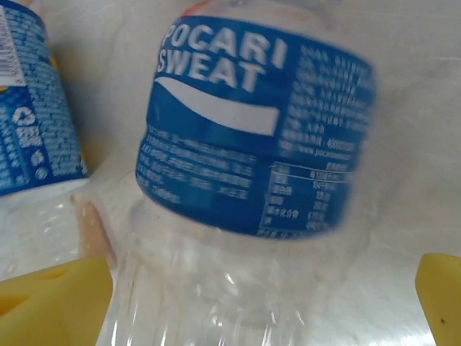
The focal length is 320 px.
(1) How should the TCP move vertically in its camera image, up or down, to point straight at the Pocari bottle at (x=254, y=129)?
Solution: That's a move up.
(2) How far across, left or right, is the Pocari bottle at (x=254, y=129) from the jaws? No need to be exact.
Solution: It's 2mm left.
(3) What distance separates the Pocari bottle at (x=254, y=129) from the camera? No need to be exact.
Solution: The depth is 69mm.
